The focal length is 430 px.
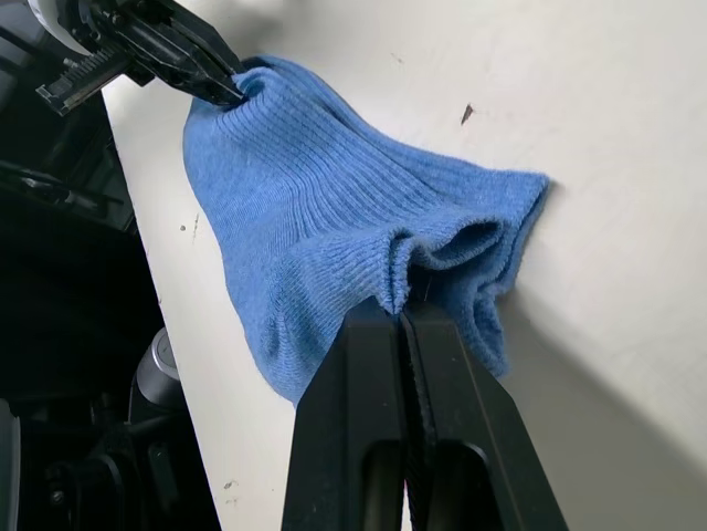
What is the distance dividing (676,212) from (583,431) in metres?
0.056

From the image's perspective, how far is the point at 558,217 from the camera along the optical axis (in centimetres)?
11.6

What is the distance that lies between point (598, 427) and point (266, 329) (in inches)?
3.54

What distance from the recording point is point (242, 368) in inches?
7.06

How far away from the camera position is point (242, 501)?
0.160 metres

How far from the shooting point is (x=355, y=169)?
0.510 ft

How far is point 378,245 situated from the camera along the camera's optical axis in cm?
9.7

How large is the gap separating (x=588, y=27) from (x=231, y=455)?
7.60 inches

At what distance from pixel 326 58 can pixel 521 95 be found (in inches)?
4.01

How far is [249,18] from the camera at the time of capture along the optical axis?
10.14 inches

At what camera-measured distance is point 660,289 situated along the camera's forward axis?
99 mm

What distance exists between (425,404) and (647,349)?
0.067 meters

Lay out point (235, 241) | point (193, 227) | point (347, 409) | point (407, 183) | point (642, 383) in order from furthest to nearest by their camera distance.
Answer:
point (193, 227)
point (235, 241)
point (407, 183)
point (642, 383)
point (347, 409)

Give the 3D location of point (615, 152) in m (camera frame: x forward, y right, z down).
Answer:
(0.113, 0.070, -0.030)

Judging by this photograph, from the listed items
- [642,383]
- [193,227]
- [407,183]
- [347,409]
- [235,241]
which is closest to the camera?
[347,409]

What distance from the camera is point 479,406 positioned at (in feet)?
0.205

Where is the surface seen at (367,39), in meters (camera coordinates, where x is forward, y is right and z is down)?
(0.186, 0.007, -0.098)

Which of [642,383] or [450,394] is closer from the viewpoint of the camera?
[450,394]

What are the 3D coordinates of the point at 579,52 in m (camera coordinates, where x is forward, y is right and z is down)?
(0.127, 0.068, -0.063)

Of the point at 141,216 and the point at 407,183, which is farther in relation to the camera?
the point at 141,216

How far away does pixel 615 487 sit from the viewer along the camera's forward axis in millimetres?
95

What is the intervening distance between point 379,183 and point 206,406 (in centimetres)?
12.2

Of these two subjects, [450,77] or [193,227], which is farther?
[193,227]
